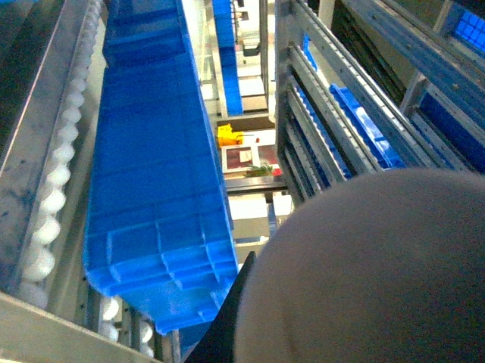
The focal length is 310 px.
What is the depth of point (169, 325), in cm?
52.6
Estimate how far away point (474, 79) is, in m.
0.397
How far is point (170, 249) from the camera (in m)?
0.335
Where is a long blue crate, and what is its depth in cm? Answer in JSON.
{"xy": [160, 190], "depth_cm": 37.3}
